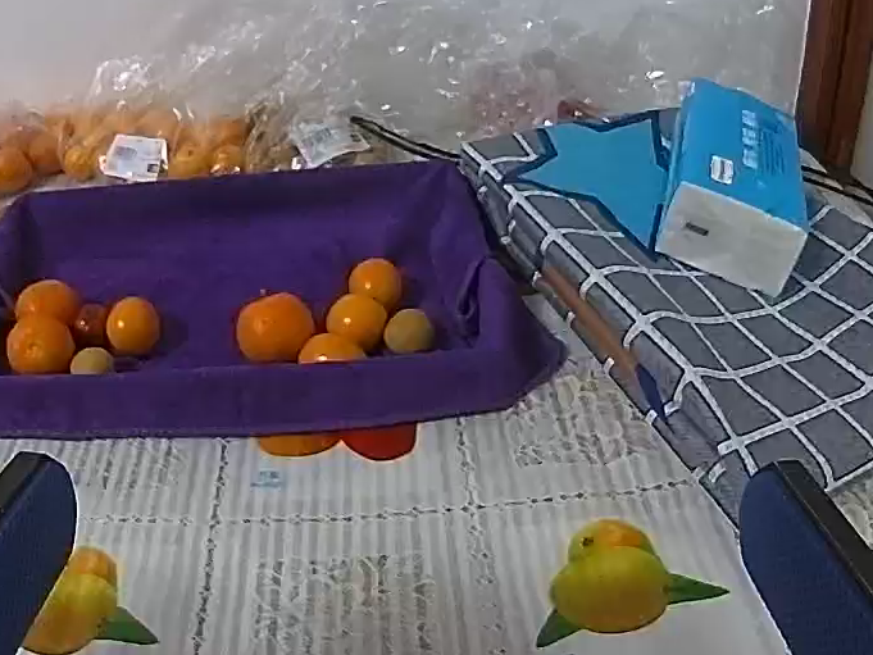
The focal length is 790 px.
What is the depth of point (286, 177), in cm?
56.2
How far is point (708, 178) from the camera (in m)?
0.45
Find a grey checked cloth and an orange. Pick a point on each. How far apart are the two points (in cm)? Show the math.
Grey checked cloth: at (831, 373), depth ≈ 39.3 cm
Orange: at (276, 327), depth ≈ 42.2 cm
Offset in the image plane ≈ 30.9 cm
Depth offset = 42.2 - 39.3 = 2.9 cm
Total distance = sqrt(offset in the image plane^2 + depth offset^2) = sqrt(30.9^2 + 2.9^2) = 31.0 cm
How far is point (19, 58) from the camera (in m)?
0.68
